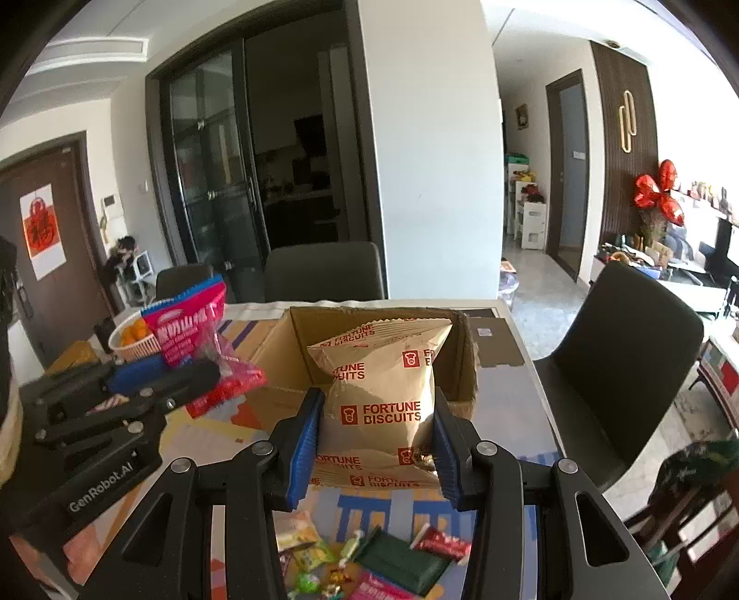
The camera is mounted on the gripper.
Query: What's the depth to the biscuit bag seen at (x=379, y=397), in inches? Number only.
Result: 3.9
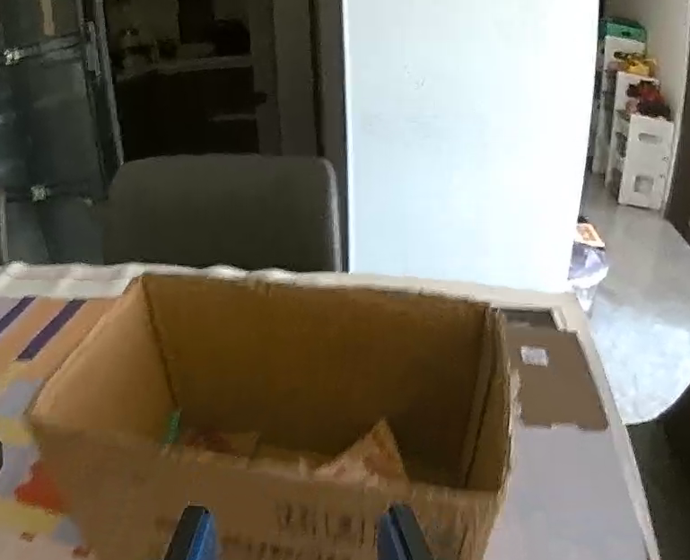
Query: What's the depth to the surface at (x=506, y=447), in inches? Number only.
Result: 8.6
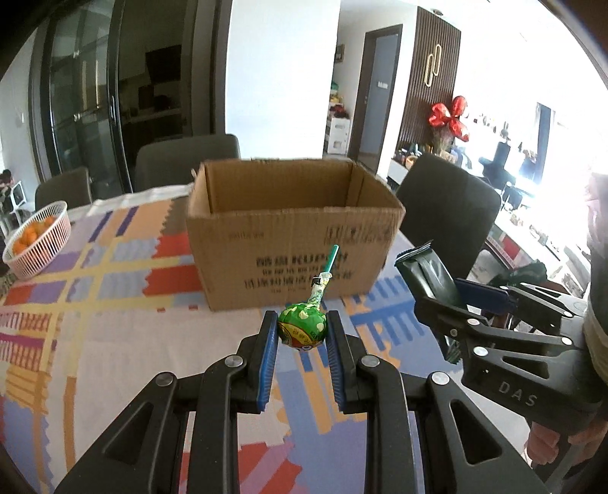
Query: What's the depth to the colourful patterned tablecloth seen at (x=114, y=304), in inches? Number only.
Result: 10.7
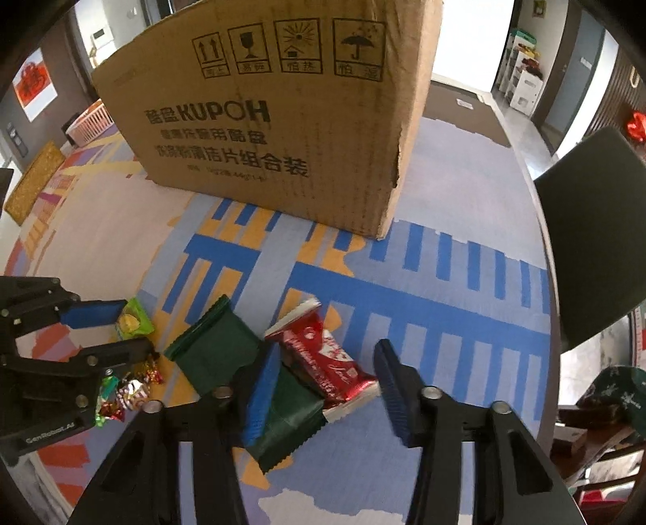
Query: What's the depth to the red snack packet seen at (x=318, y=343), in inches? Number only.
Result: 4.7
